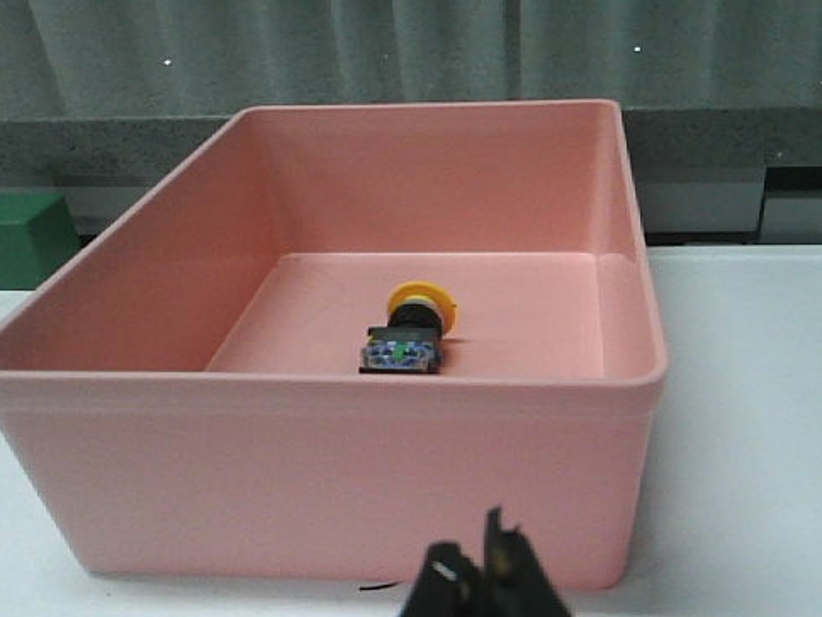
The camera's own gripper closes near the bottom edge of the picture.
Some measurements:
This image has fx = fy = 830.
- forward reach from fingertips to the pink bin near <174, 390>: 158 mm.
- sideways move to the pink bin near <174, 390>: Left by 100 mm.
